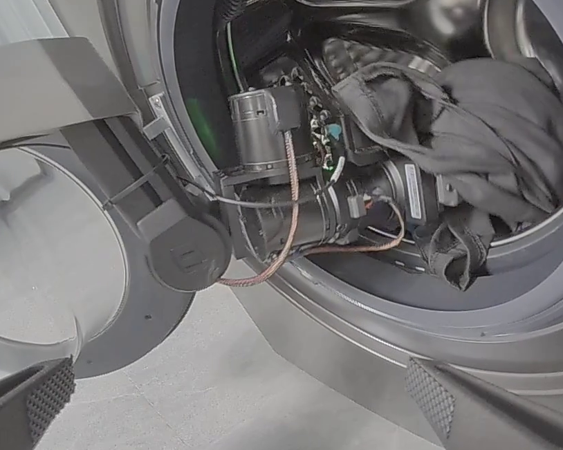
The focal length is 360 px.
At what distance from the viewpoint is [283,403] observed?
23.54 inches

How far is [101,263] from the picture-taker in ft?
1.216

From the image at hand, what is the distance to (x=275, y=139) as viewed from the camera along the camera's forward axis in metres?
0.228

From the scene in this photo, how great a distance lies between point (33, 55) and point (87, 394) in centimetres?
85.8

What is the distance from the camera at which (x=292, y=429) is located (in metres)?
0.554

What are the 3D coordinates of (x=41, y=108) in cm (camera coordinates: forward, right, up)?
(16.8, -13.5, 6.4)

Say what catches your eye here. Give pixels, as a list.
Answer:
- garment [509, 136]

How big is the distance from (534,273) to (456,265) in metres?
0.062

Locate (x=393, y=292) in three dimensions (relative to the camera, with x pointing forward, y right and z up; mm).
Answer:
(310, 98, -59)

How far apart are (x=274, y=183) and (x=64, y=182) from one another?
0.220 metres

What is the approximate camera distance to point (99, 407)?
72.0 centimetres

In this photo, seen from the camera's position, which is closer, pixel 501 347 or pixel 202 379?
pixel 501 347

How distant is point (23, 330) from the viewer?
1.334 feet

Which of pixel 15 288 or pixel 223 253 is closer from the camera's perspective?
pixel 223 253

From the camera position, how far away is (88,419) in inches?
27.51

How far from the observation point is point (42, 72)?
0.540 ft

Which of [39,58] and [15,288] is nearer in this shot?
[39,58]

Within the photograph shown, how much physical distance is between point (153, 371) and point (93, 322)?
1.332 feet
